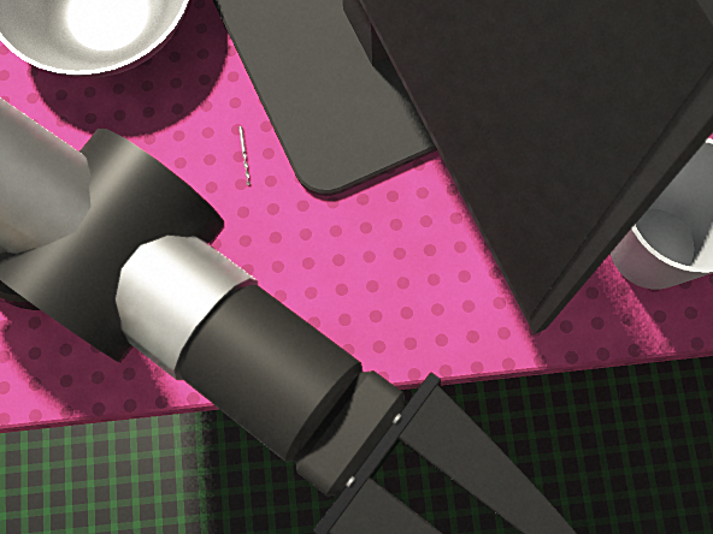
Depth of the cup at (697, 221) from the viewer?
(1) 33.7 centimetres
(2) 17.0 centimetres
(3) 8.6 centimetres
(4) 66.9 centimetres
4
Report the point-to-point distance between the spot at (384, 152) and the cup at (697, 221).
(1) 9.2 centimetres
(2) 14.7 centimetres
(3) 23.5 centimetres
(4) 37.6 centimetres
3
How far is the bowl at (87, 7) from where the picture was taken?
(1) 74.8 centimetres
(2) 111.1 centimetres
1
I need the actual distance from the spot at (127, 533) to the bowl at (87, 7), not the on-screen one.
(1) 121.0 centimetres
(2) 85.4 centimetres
2
